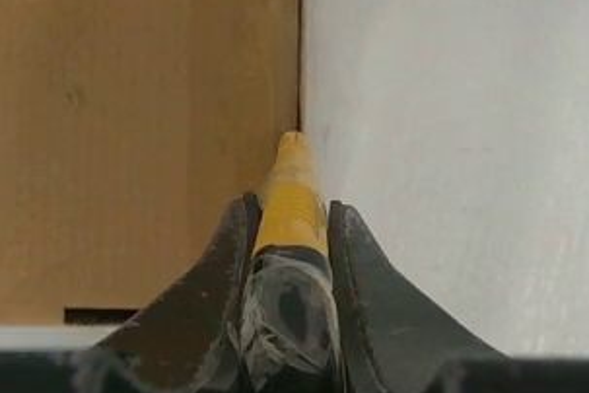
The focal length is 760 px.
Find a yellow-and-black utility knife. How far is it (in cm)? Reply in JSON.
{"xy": [292, 176], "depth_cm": 14.2}
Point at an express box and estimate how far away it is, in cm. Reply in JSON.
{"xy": [131, 16], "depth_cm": 21.1}
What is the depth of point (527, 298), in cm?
25.1
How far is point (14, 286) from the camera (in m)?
0.205
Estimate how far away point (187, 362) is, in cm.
7.7
